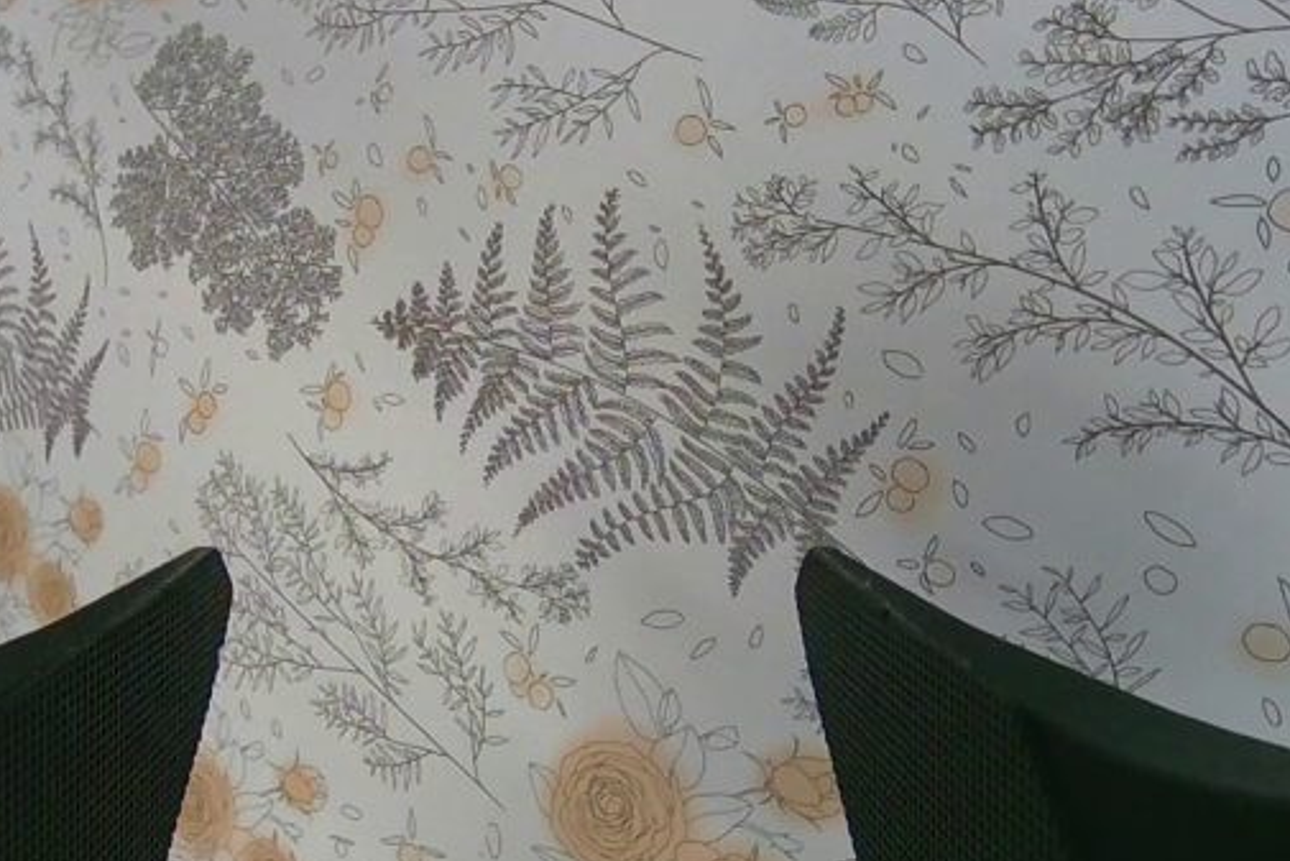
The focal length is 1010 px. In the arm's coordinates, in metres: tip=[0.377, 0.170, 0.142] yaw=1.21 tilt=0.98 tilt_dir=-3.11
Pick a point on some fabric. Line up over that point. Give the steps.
Fabric: at (504, 226)
Where the gripper would land: (758, 518)
Offset right in the image ~ -0.076 m
Offset up in the image ~ 0.083 m
Image right, in the arm's axes = (cos(yaw), sin(yaw)) = (cos(1.21), sin(1.21)) = (0.353, 0.936)
Image up, in the arm's axes = (-sin(yaw), cos(yaw)) = (-0.936, 0.353)
Move = offset right * image right + offset up * image up = -0.076 * (0.353, 0.936) + 0.083 * (-0.936, 0.353) = (-0.105, -0.042) m
Target = tip + move = (0.377, 0.170) + (-0.105, -0.042) = (0.272, 0.128) m
Distance to move = sqrt((-0.105)**2 + (-0.042)**2) = 0.113 m
Lined up before moving (within 0.02 m)? 0.113 >= 0.02, so no
